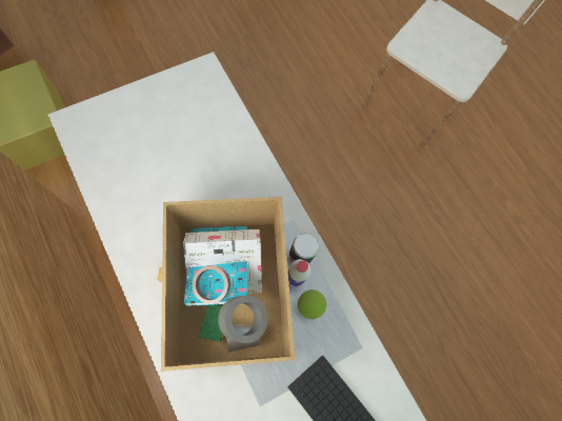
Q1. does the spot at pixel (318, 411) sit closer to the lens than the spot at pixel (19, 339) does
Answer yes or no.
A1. no

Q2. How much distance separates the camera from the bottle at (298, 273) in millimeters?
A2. It's roughly 1055 mm from the lens.

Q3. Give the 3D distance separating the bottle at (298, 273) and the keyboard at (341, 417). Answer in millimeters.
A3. About 408 mm, straight-line.

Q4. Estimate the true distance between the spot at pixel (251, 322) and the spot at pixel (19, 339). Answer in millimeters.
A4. Close to 560 mm.

